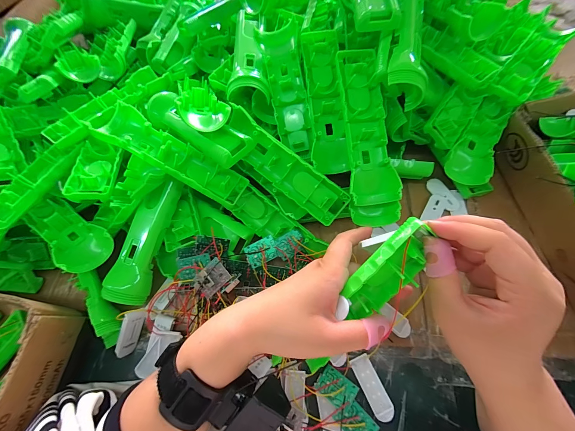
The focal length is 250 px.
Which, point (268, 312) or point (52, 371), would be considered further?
point (52, 371)

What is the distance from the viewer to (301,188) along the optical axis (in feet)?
0.923

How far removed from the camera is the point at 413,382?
0.257 m

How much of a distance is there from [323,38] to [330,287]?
281 millimetres

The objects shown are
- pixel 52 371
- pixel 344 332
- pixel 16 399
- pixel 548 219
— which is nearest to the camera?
pixel 344 332

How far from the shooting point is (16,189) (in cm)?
28.7

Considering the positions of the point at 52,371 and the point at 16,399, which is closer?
the point at 16,399

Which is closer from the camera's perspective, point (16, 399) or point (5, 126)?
point (16, 399)

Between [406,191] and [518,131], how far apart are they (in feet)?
0.443

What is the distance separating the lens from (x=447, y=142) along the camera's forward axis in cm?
30.5

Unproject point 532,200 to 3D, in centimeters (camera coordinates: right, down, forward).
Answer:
(28.0, -1.7, 28.9)

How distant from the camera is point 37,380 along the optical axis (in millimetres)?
226

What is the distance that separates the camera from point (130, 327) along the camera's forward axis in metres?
0.263

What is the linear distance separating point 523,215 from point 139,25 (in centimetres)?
68.0

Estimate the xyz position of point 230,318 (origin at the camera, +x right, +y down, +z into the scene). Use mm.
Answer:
(-43, 79, 192)

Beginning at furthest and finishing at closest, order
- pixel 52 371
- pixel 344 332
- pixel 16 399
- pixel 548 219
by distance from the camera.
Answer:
1. pixel 548 219
2. pixel 52 371
3. pixel 16 399
4. pixel 344 332

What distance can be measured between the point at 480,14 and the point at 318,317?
36.8 centimetres

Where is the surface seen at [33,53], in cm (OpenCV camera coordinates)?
(-38.3, -24.5, 38.2)

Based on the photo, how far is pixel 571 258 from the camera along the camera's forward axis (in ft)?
0.835

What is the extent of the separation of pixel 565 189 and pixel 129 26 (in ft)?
2.144

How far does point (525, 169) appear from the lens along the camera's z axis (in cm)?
29.4

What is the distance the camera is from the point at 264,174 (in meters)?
0.288

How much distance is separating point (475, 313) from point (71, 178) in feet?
1.272
